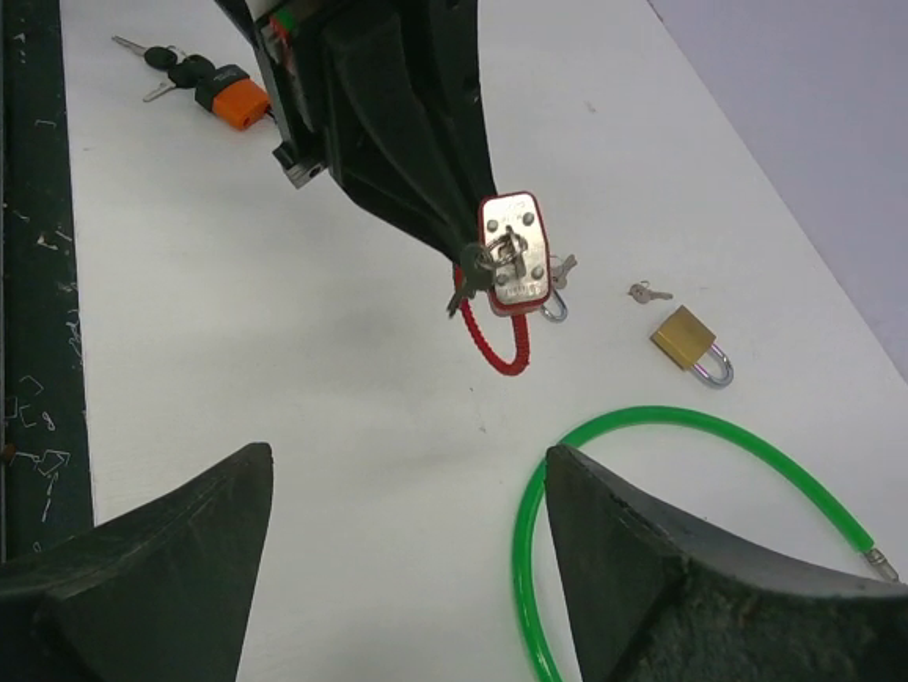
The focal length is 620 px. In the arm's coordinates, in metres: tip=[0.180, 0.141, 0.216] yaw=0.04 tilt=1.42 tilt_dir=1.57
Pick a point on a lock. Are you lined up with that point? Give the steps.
Lock: at (682, 337)
Going straight down, the gripper lands at: (297, 616)
Error right in the image ≈ 0.286 m
Error up in the image ≈ 0.228 m
Image right, in the arm's axes = (cos(yaw), sin(yaw)) = (cos(0.04), sin(0.04)) = (0.999, 0.040)
Image up, in the arm's axes = (-sin(yaw), cos(yaw)) = (-0.040, 0.999)
Move = error right · image right + error up · image up = 0.286 · (0.999, 0.040) + 0.228 · (-0.040, 0.999) = (0.277, 0.239) m
Goal = tip + move = (0.180, 0.141) + (0.277, 0.239) = (0.457, 0.380) m
Distance to move = √(0.277² + 0.239²) = 0.366 m
Lined up (within 0.02 m)? 0.366 ≥ 0.02, so no
